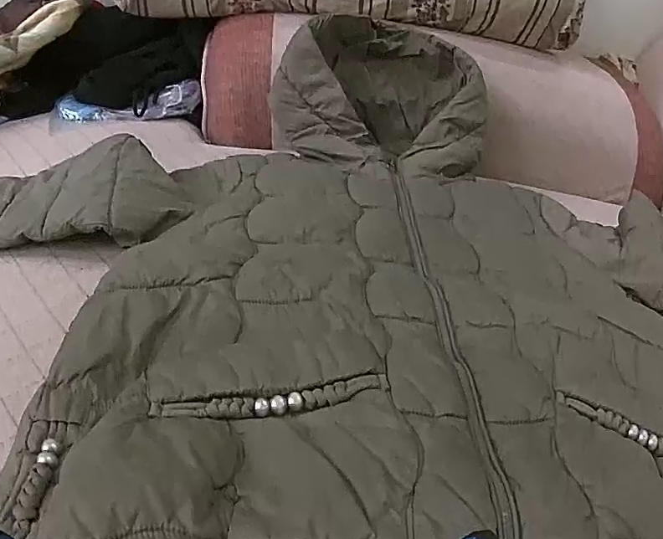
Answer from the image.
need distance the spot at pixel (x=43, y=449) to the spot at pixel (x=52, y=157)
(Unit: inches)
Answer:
roughly 20.9 in
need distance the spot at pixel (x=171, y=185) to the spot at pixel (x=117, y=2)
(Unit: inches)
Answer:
roughly 19.6 in
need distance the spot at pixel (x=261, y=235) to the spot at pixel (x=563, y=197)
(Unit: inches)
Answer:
roughly 22.1 in
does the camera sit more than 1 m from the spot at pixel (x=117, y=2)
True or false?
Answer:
False
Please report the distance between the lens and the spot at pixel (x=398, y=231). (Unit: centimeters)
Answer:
That's 50.1 cm.
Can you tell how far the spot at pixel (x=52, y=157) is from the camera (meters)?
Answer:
The spot at pixel (x=52, y=157) sits about 0.628 m away.
